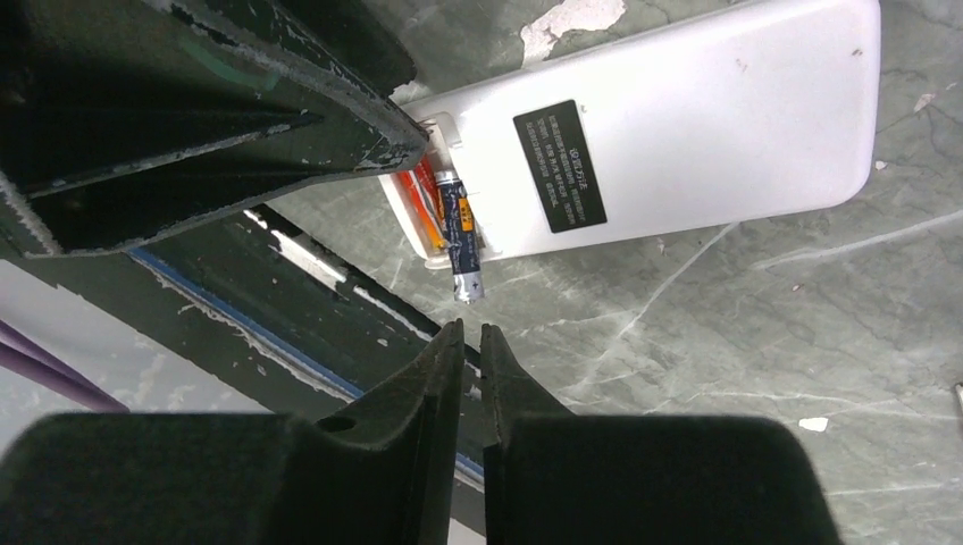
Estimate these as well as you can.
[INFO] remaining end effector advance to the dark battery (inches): 0.9
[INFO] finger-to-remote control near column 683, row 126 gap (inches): 3.2
